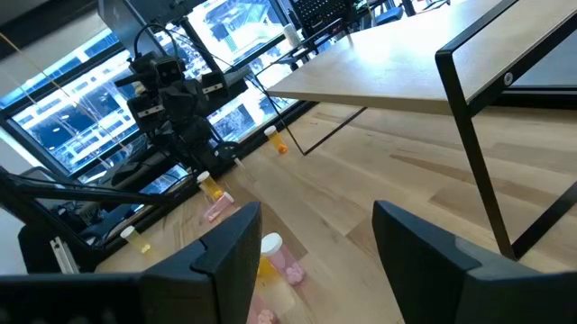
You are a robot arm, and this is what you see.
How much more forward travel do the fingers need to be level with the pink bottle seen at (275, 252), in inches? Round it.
6 in
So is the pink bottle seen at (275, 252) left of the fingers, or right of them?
left
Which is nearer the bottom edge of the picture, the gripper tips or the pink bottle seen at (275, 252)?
the pink bottle seen at (275, 252)
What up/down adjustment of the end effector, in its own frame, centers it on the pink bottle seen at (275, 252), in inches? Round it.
5 in down
